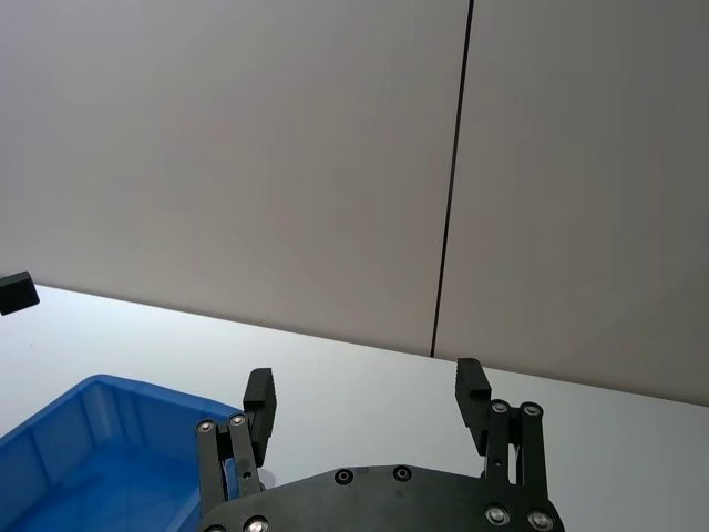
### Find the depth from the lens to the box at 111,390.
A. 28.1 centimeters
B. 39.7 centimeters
B. 39.7 centimeters

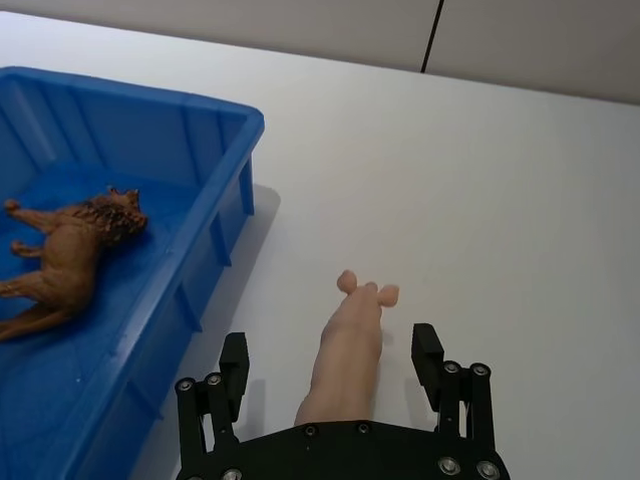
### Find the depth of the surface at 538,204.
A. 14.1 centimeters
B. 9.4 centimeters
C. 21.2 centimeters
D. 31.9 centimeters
D. 31.9 centimeters

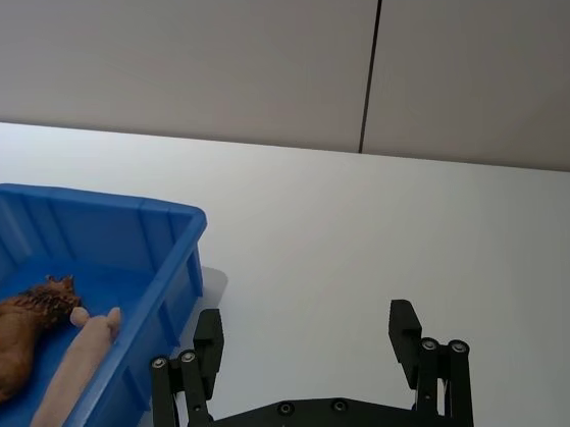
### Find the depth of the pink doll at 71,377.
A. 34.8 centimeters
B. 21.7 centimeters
B. 21.7 centimeters

